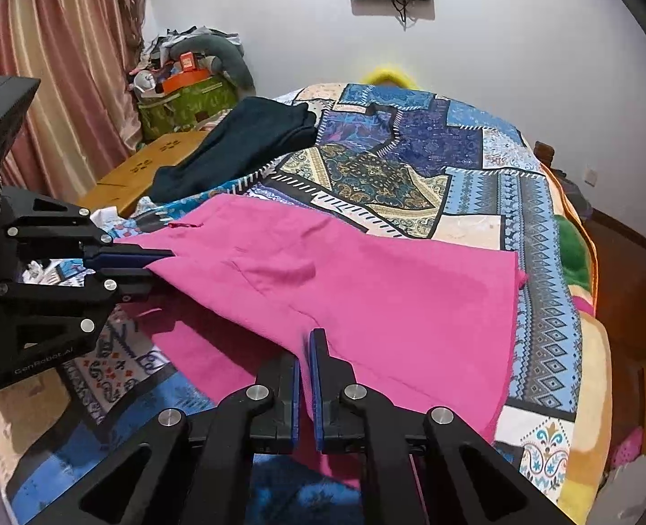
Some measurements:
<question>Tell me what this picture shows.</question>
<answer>Black gripper arms reach over a bed with a colourful patchwork bedspread, where a pink cloth and a dark folded garment lie, with a cluttered green container and a striped curtain in the background.</answer>
<question>In this picture, how far from the camera is the wooden side table at (146,170) in inches? Tell me briefly.</question>
<answer>Approximately 27.3 in.</answer>
<question>Say which is nearer to the lens: pixel (355,322) or pixel (466,132). Tell me briefly.</question>
<answer>It looks like pixel (355,322) is nearer.</answer>
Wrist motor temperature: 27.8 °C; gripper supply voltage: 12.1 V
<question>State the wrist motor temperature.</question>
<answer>27.8 °C</answer>
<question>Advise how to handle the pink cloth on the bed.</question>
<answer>Pinch it gently by an edge and lift it slowly so it doesn't snag or drag the bedspread along.</answer>
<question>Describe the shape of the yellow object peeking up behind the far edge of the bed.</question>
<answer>A curved arch</answer>
